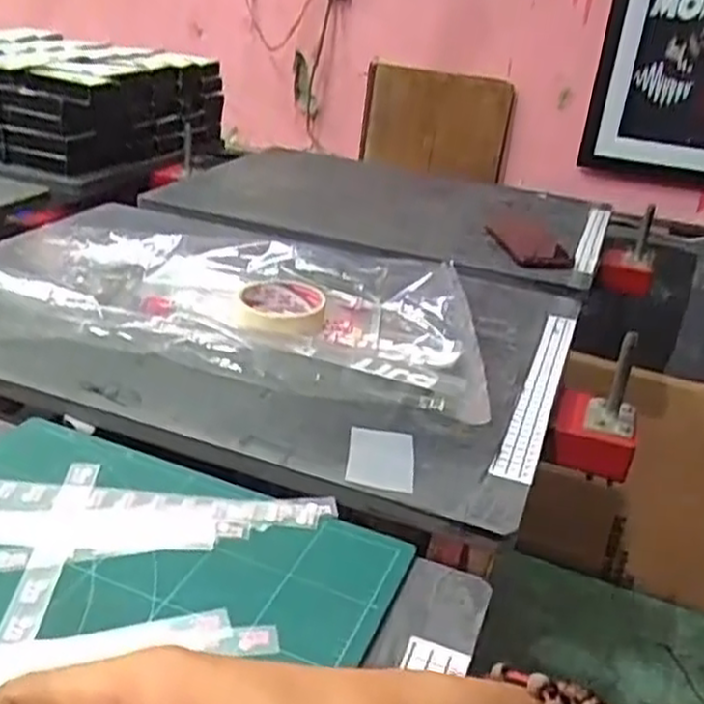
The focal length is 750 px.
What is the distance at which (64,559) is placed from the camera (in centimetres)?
42.1

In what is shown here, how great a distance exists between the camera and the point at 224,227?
107.4 centimetres

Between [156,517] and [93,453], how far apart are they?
8.3 cm

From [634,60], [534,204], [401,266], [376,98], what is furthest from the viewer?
[376,98]

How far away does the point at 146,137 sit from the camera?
4.336 ft

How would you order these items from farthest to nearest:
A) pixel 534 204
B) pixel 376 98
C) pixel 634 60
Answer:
pixel 376 98, pixel 634 60, pixel 534 204

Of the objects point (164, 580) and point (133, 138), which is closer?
point (164, 580)

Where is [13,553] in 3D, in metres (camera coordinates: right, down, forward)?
(-0.192, 0.115, 0.419)

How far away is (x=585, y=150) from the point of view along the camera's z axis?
5.393 ft

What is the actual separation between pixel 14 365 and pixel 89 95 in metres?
0.692

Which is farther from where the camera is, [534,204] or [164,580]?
[534,204]

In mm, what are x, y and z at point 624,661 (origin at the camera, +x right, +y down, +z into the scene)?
(559, 637, 1511)

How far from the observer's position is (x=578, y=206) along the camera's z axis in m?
1.334

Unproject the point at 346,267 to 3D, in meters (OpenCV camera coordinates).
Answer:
(-0.007, -0.096, 0.847)

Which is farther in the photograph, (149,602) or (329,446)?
(329,446)

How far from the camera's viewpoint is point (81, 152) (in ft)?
3.918

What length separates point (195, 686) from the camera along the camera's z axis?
0.711 feet

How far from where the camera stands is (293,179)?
122.3 centimetres

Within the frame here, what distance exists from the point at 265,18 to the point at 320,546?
1.713 metres

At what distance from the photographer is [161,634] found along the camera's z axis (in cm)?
37.7

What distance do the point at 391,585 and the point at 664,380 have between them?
1312mm

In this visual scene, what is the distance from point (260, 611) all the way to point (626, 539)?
1498 mm

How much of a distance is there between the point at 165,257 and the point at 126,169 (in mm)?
454
